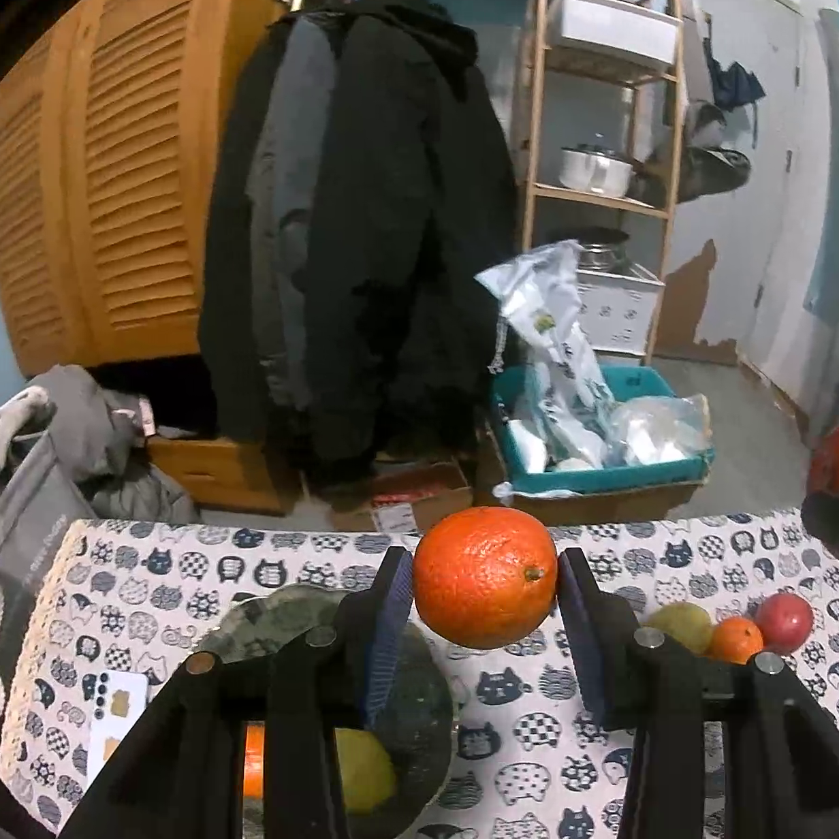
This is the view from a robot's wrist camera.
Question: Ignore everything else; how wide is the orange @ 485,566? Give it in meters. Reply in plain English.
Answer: The width of the orange @ 485,566 is 0.038m.

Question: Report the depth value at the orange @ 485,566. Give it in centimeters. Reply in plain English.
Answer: Along the camera's viewing axis, the orange @ 485,566 is 10.4cm out.

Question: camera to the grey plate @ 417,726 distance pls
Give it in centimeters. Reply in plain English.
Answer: The grey plate @ 417,726 is at a depth of 29.0cm.

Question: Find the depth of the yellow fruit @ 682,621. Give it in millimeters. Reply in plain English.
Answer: The camera is separated from the yellow fruit @ 682,621 by 331mm.

